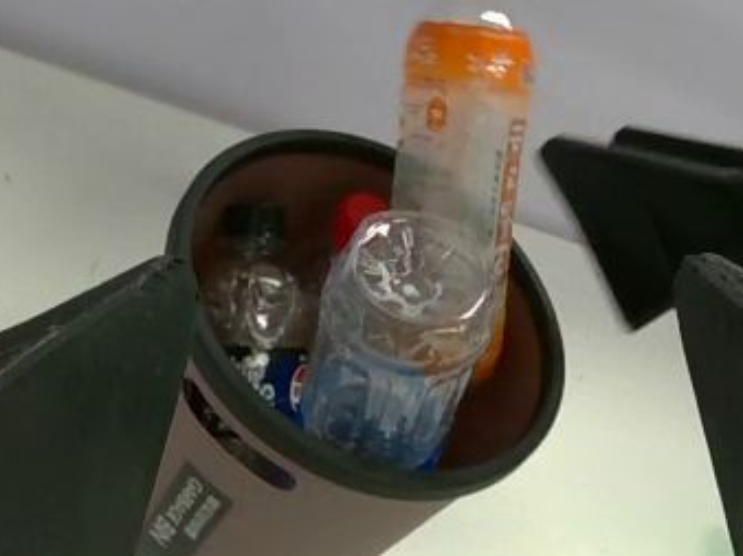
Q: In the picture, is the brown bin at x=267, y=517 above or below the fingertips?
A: Below
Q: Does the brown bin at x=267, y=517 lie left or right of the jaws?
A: Left
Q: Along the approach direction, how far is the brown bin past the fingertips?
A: ~3.1 cm
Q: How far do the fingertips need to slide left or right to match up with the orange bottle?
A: 0.7 cm right
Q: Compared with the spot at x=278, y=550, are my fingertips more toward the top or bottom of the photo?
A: Top
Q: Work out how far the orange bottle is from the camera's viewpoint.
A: ~39.8 cm
